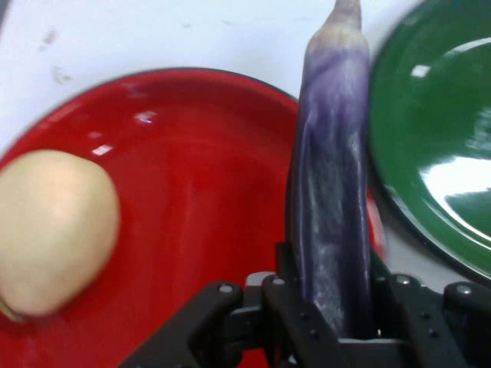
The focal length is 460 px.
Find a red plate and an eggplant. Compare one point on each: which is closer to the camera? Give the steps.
Red plate: pixel (192, 206), depth ≈ 30.1 cm
Eggplant: pixel (331, 192), depth ≈ 16.3 cm
Depths: 16.3 < 30.1
Answer: eggplant
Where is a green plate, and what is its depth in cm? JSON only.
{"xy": [436, 146], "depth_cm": 29.9}
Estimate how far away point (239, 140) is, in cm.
31.0
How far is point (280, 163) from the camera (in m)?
0.302
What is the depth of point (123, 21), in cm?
35.5
